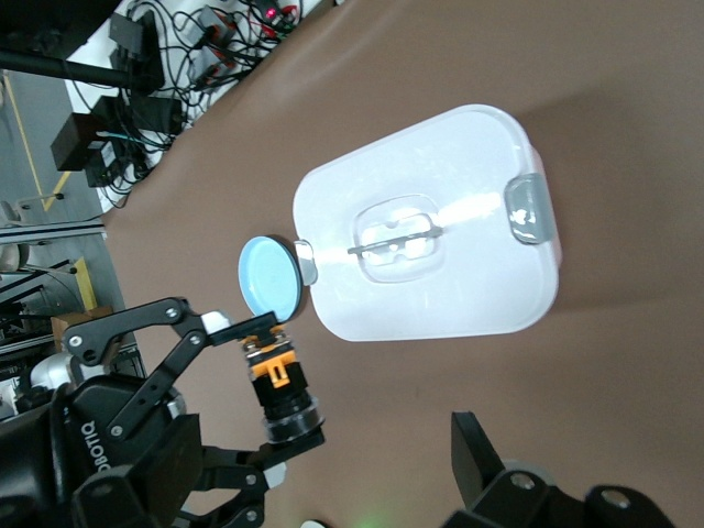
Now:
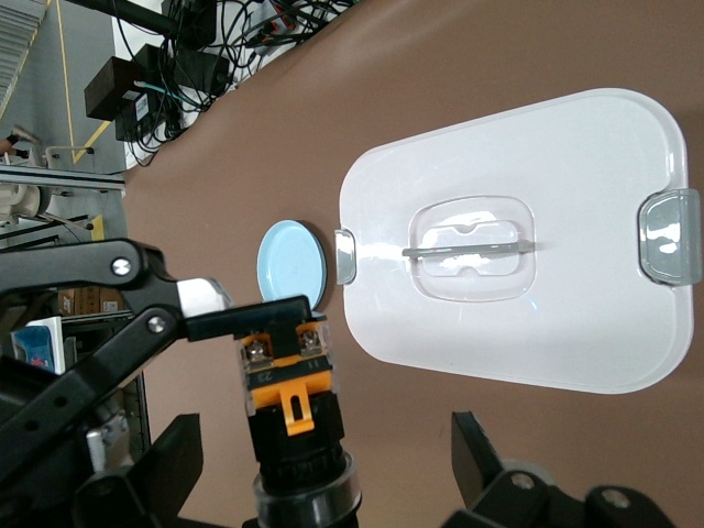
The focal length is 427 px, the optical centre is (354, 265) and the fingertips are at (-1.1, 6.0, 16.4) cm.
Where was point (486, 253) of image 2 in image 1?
[410, 241]
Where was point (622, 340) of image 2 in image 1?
[510, 290]
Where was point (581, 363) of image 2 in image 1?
[487, 313]
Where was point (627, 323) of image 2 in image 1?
[512, 277]
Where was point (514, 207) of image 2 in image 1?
[423, 202]
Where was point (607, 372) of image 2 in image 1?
[505, 316]
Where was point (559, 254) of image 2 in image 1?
[459, 234]
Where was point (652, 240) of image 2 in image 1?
[517, 214]
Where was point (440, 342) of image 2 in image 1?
[389, 317]
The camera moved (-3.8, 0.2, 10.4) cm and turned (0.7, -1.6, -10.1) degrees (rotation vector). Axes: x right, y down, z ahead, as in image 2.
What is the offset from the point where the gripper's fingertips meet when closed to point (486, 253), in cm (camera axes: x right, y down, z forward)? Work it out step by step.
Same point in image 1: (410, 241)
Lens distortion: small
With the camera's turn undone = (410, 241) rotated by (-0.7, 1.6, 10.1) degrees = (425, 257)
Parallax in x = 425 - 486 = -61 px
Pixels from centre = 425 - 354 = 71 px
Depth = (focal length * move right - pixels from centre * move ahead) / parallax = (427 * (-3.8) - 71 * 10.4) / (-61) = (-1622.6 - 738.4) / (-61) = -2361 / (-61) = 38.7 cm
Right of the camera = (x - centre x) * depth / focal length = (486 - 354) * 38.7 / 427 = 12.0 cm
Down from the camera = (y - centre y) * depth / focal length = (253 - 265) * 38.7 / 427 = -1.1 cm
From the fingertips = (right, down, depth) - fingertips = (12.0, -1.1, 38.7) - (-1.1, 6.0, 16.4) = (13.1, -7.1, 22.3) cm
Between the fingers? no
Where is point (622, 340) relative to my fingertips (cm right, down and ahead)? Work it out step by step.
Same point in image 1: (510, 290)
Lens distortion: small
With the camera's turn undone = (510, 290) rotated by (-0.7, 1.6, 10.1) degrees = (516, 324)
Parallax in x = 516 - 622 = -106 px
Pixels from centre = 516 - 354 = 162 px
Depth = (focal length * move right - pixels from centre * move ahead) / parallax = (427 * (-3.8) - 162 * 10.4) / (-106) = (-1622.6 - 1684.8) / (-106) = -3307.4 / (-106) = 31.2 cm
Right of the camera ~ 19.8 cm
Down from the camera ~ 5.5 cm
From the fingertips = (right, down, depth) - fingertips = (19.8, 5.5, 31.2) - (-1.1, 6.0, 16.4) = (20.9, -0.5, 14.8) cm
Between the fingers? no
